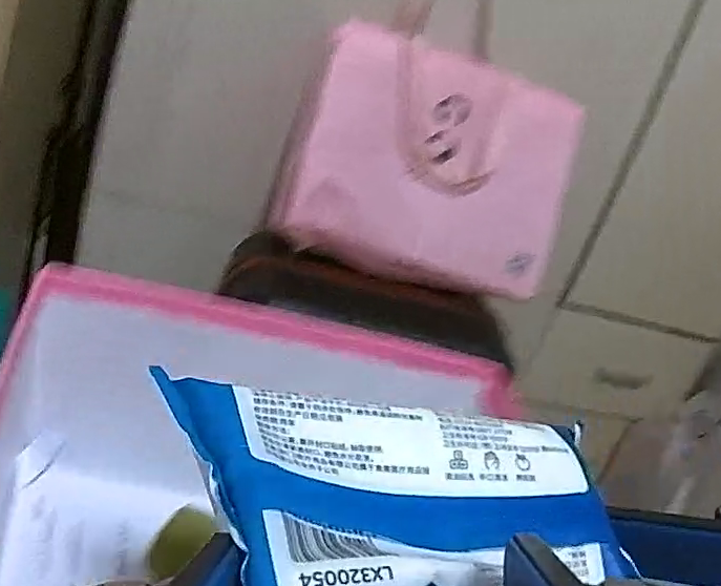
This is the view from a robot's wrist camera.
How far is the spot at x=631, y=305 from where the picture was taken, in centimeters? Maybe 119.2 centimeters.
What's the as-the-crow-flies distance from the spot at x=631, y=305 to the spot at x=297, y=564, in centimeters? Best guess: 113.6 centimeters.
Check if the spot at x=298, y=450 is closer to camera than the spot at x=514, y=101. yes
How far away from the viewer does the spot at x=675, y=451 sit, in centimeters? Somewhere near 122.2 centimeters.
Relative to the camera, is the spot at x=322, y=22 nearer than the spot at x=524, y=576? no
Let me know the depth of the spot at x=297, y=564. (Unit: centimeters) Approximately 14.6 centimeters.
